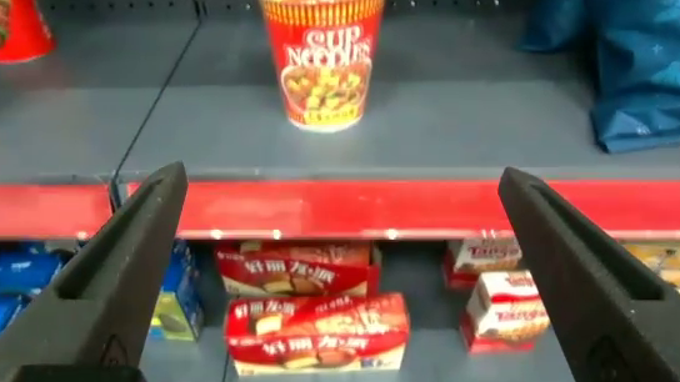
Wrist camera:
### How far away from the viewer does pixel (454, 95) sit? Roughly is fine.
36 centimeters

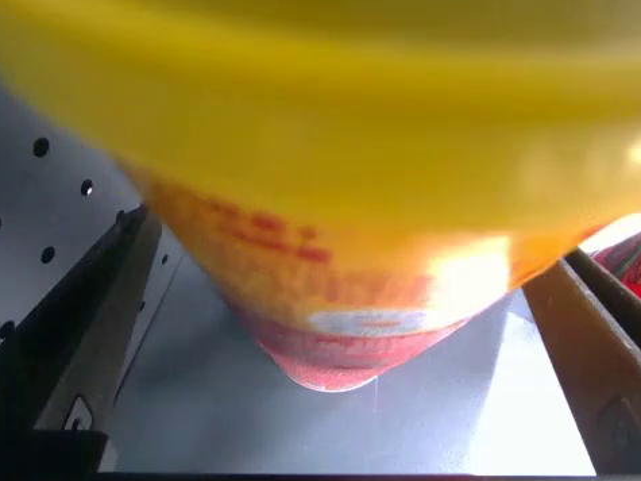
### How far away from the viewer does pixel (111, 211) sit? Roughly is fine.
15 centimeters

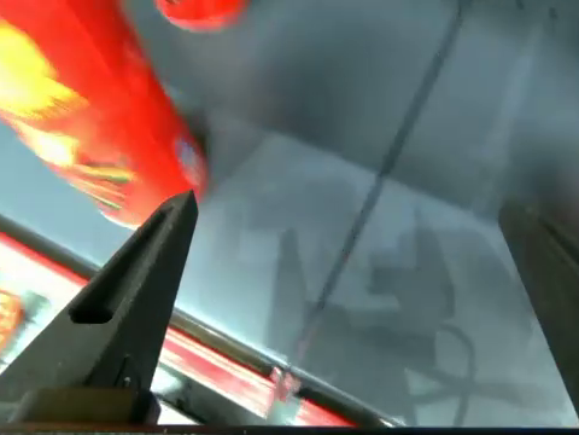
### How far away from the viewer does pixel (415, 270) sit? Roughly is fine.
22 centimeters

